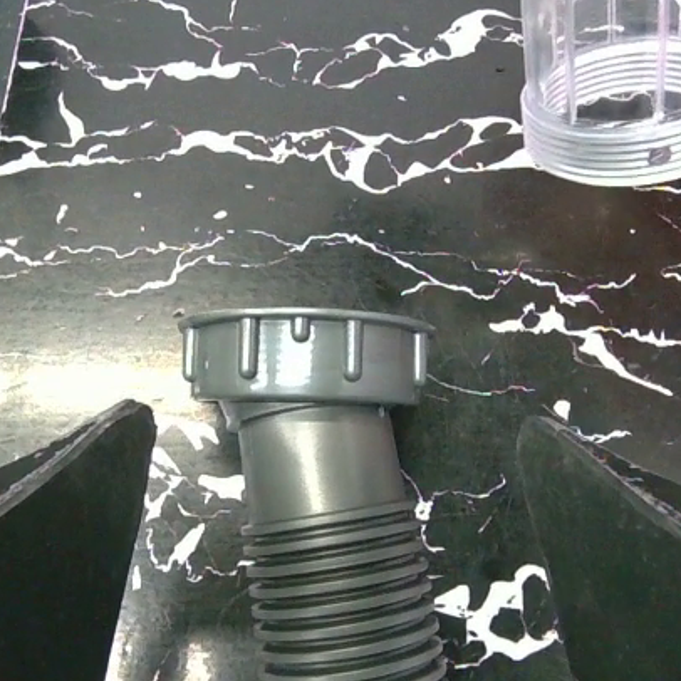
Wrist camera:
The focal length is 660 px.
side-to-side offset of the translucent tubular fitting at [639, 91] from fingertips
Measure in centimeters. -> right: 7.3 centimetres
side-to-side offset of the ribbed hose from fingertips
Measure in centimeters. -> right: 0.4 centimetres
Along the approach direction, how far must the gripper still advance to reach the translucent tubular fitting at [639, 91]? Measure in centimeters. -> 6.1 centimetres
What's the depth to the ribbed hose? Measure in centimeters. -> 14.9 centimetres
